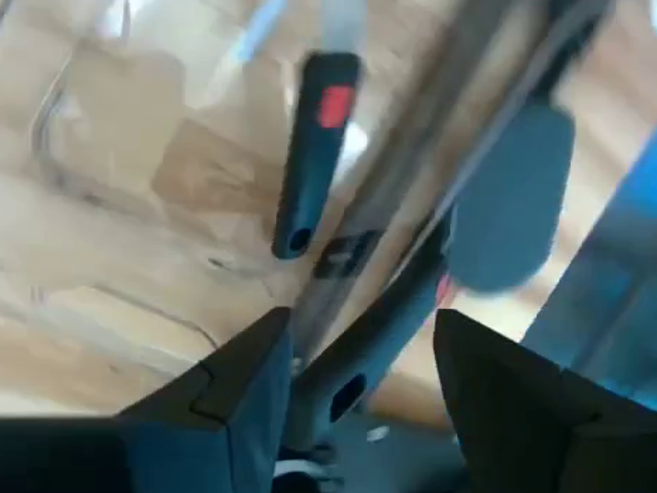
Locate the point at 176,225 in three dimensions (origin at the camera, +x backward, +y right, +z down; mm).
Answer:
(-248, -82, -11)

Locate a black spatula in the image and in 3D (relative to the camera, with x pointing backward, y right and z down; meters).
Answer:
[492, 204], at (-0.308, 0.109, -0.028)

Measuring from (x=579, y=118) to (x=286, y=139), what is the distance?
21.0 centimetres

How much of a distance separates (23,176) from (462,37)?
0.806 ft

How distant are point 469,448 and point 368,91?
21.5 cm

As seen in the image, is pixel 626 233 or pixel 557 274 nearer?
pixel 557 274

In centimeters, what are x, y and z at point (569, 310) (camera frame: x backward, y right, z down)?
(-148.7, 77.7, 20.8)

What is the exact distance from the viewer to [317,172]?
210 millimetres

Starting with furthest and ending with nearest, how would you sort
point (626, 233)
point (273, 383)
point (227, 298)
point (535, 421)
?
point (626, 233)
point (227, 298)
point (273, 383)
point (535, 421)

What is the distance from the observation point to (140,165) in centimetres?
23.3

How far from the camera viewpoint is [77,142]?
22.0 centimetres

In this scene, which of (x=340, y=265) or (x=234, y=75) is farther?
(x=340, y=265)

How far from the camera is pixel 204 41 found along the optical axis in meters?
0.23

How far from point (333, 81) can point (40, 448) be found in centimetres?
16.9

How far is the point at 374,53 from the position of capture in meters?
0.26

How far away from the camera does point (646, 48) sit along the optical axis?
0.32 m

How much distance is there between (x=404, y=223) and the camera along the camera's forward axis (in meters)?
0.29

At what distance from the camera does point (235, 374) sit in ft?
0.23
